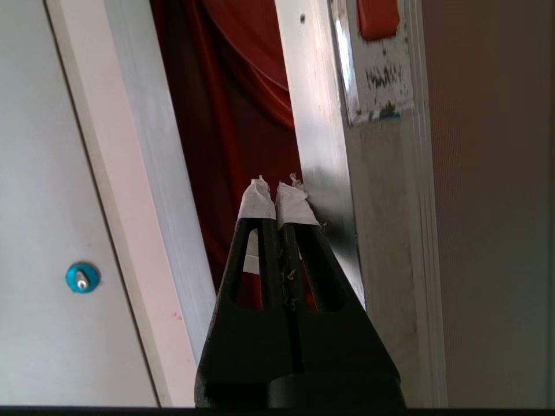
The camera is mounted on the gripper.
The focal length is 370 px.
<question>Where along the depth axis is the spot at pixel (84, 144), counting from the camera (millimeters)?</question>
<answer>~525 mm</answer>
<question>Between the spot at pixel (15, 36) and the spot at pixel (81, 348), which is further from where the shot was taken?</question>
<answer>the spot at pixel (81, 348)</answer>
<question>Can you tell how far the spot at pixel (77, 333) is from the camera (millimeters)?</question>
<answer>~567 mm</answer>
